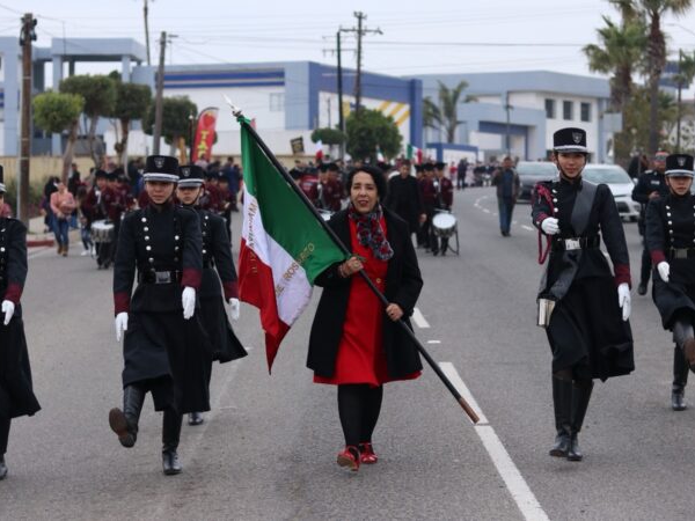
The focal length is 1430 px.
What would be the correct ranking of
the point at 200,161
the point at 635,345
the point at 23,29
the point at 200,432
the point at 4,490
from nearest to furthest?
the point at 4,490, the point at 200,432, the point at 635,345, the point at 23,29, the point at 200,161

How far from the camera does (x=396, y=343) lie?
28.0 ft

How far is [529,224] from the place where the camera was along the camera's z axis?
128ft

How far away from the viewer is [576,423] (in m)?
8.63

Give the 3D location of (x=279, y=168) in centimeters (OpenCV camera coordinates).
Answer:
(-41, -56, 869)

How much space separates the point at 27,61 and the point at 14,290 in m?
27.5

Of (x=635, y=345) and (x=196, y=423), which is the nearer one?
(x=196, y=423)

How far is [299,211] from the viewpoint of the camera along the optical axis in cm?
879

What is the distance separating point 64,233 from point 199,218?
848 inches

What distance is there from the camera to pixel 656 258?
10137 millimetres

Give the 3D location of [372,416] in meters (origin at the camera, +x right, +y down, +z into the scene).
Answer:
(0.15, 0.94, 8.59)

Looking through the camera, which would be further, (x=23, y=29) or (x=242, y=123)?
(x=23, y=29)

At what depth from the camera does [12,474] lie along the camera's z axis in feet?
28.1

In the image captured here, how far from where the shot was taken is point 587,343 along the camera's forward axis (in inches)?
343

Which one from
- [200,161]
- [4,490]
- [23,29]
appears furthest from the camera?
[200,161]

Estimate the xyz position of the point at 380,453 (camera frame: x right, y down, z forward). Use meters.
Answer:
(0.21, 1.21, 8.94)

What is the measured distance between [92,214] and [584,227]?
21122 mm

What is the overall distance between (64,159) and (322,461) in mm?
47986

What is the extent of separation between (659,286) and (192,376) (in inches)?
142

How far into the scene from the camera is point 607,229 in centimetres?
882

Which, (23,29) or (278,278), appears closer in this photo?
(278,278)

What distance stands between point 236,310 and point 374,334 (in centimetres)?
113

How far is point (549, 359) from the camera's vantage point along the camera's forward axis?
43.8 feet
